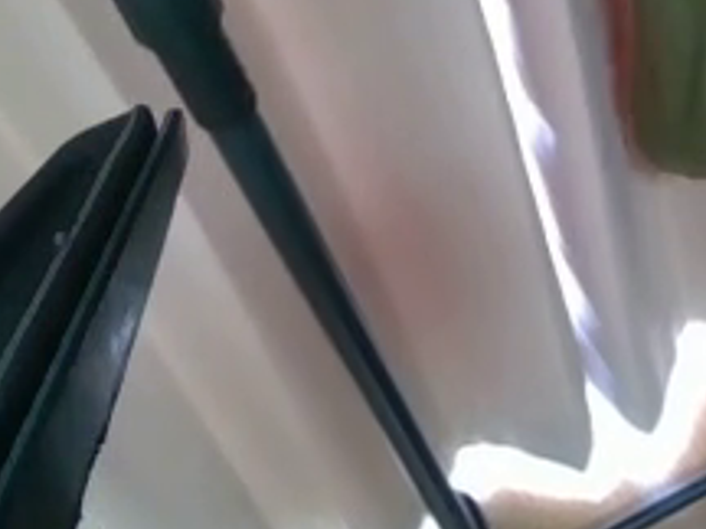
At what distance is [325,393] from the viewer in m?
0.84

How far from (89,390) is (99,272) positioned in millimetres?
13

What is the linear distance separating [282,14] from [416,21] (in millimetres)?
80

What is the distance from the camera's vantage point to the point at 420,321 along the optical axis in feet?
2.90

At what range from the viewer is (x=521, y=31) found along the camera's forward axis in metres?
0.63

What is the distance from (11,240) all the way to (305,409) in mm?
704

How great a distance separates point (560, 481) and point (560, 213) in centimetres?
35.7

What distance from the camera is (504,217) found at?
0.75 m

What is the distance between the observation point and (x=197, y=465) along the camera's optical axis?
0.89 meters

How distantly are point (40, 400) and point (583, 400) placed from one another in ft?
2.90

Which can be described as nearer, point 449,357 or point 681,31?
point 681,31

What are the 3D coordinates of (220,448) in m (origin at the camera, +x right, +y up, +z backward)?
(-0.104, -0.149, -0.903)

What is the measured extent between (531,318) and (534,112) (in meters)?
0.22

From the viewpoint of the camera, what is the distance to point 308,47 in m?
0.65

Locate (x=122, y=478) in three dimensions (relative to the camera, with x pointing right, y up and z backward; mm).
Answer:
(-167, -157, -834)

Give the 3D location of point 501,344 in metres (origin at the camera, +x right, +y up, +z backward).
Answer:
(0.125, -0.065, -0.888)

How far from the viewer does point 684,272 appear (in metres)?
0.94

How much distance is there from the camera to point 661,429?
1.02 metres

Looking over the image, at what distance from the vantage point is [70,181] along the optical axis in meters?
0.14
